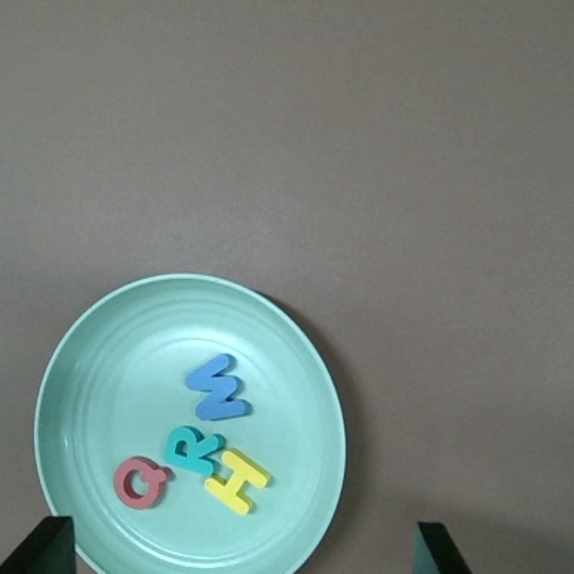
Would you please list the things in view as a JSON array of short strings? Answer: ["pale green plate", "blue letter", "teal letter R", "yellow letter H", "red letter", "two dark gripper fingers", "plain grey-brown surface"]
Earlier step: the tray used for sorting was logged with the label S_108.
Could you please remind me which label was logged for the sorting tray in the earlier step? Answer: The sorting tray was logged with the label S_108.
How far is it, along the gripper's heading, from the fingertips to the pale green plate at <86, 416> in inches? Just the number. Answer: 8
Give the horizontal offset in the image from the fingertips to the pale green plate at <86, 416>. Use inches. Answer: left by 5
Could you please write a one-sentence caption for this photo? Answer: Four colourful toy letters rest on a round pale green plate on a plain grey-brown surface.
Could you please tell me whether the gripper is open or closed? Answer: The gripper is open, with its two fingers well apart.
